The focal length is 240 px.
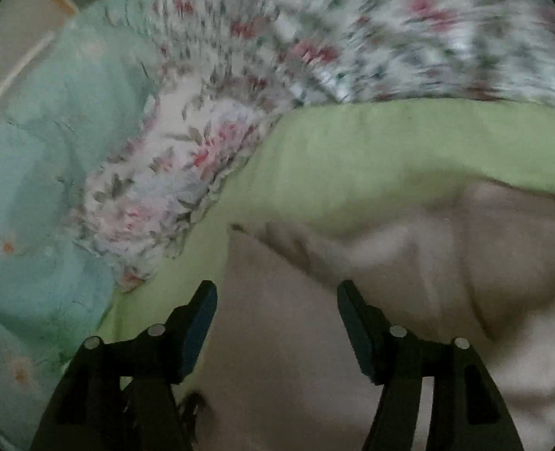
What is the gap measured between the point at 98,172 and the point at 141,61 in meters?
0.233

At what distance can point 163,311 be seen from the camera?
1.041 ft

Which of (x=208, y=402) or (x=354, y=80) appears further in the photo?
(x=354, y=80)

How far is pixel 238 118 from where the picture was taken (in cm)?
34.8

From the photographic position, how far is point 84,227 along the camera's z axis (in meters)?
0.361

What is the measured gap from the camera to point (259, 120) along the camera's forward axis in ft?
1.172

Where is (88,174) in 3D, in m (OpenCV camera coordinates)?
(-0.362, -0.098, 0.338)

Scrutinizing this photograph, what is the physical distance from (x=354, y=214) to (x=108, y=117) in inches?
17.57

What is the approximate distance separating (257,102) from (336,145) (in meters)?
0.193

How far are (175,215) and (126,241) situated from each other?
4.91 inches

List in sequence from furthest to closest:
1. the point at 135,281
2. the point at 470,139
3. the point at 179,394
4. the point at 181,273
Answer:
the point at 135,281, the point at 181,273, the point at 179,394, the point at 470,139

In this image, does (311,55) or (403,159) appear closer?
(403,159)

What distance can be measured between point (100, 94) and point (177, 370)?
46.7cm

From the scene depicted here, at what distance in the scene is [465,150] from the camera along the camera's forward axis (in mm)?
149

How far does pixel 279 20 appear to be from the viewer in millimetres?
206

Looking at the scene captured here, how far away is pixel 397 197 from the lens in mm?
182

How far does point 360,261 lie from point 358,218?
48 mm

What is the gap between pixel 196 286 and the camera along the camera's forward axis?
30.0cm

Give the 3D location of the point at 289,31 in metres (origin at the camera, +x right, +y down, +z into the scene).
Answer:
(0.016, -0.236, 0.216)

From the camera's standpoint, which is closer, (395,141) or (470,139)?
(470,139)

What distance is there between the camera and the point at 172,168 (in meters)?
0.343

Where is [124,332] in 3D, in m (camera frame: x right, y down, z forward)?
(-0.277, 0.196, 0.333)

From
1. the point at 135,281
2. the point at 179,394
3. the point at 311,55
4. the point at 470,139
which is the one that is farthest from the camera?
the point at 135,281
